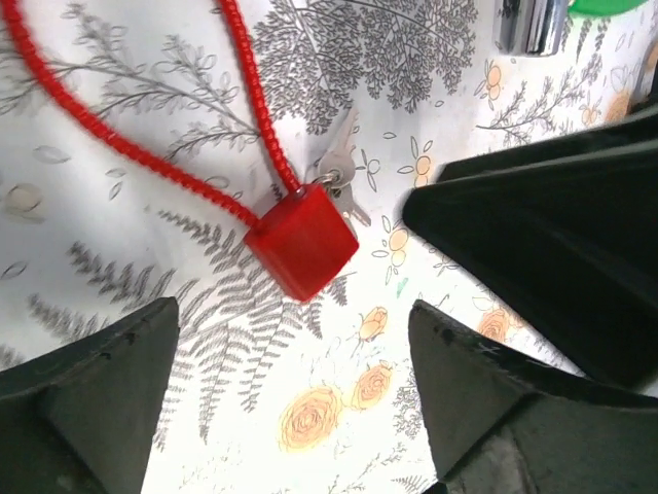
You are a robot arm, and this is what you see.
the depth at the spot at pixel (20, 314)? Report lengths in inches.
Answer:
4.9
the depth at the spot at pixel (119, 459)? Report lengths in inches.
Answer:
3.8
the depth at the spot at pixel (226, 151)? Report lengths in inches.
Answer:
5.9
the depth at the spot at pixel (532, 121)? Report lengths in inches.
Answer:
10.1
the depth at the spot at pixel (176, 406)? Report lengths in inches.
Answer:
6.6
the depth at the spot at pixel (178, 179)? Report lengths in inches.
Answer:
5.5
